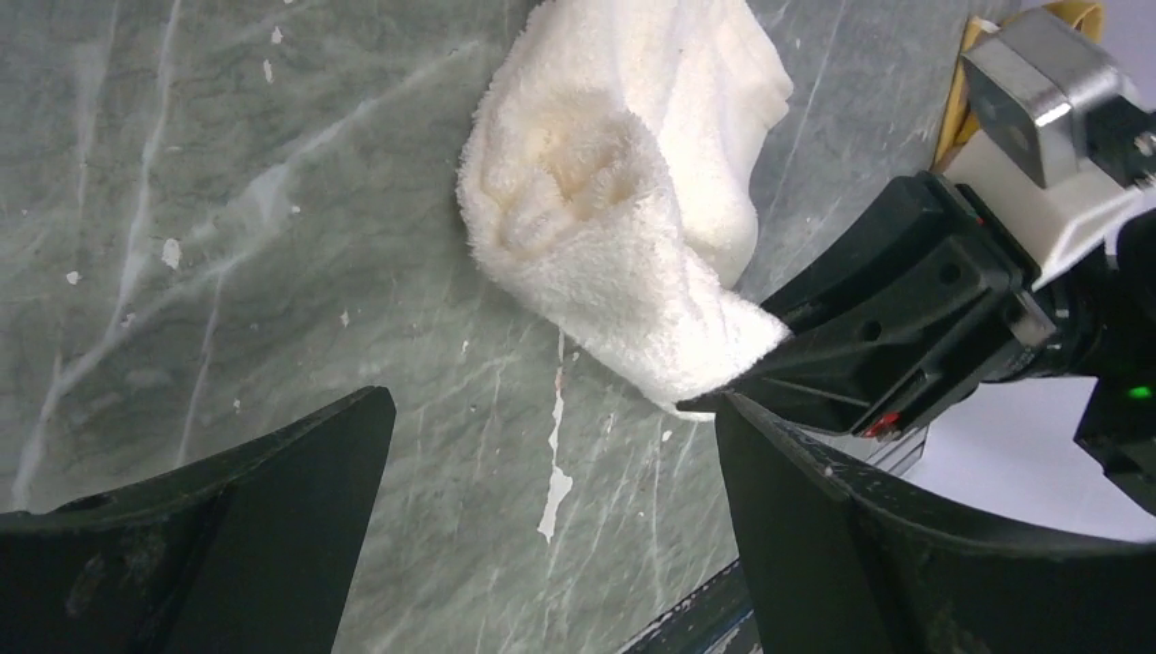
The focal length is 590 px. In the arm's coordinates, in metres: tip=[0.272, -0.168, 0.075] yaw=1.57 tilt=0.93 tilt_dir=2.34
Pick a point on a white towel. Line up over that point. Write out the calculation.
White towel: pixel (623, 105)
Where the gripper would land: (411, 336)
Gap right in the picture ≈ 0.059 m
Gap up in the picture ≈ 0.075 m
Picture right, in the arm's axes = (cos(yaw), sin(yaw)) = (cos(1.57), sin(1.57)) = (0.001, 1.000)
Picture up, in the arm's axes = (-sin(yaw), cos(yaw)) = (-1.000, 0.001)
Move = gap right × picture right + gap up × picture up = 0.059 × (0.001, 1.000) + 0.075 × (-1.000, 0.001) = (-0.075, 0.059) m
Goal = tip + move = (0.272, -0.168) + (-0.075, 0.059) = (0.197, -0.109) m
Length of the move = √((-0.075)² + 0.059²) = 0.095 m
Lined up to begin with (within 0.02 m)? 0.095 ≥ 0.02, so no
